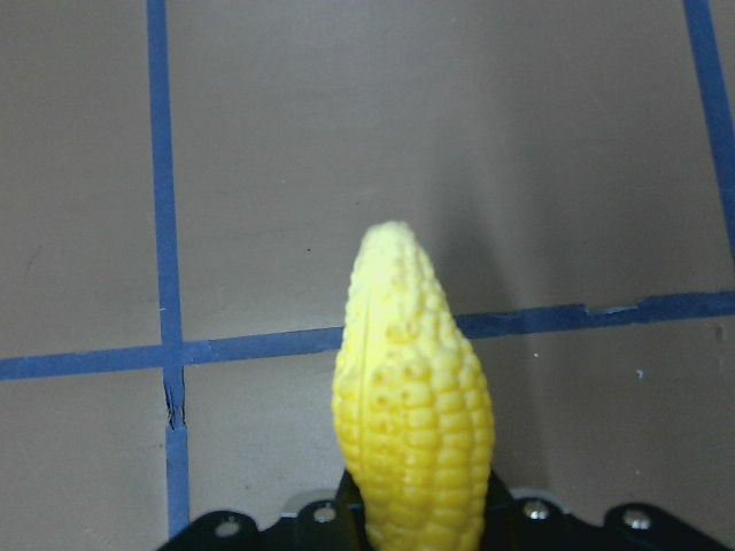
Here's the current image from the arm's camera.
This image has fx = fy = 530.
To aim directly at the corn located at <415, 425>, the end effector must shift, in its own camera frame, up.
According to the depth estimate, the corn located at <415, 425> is 4.9 inches from the camera.
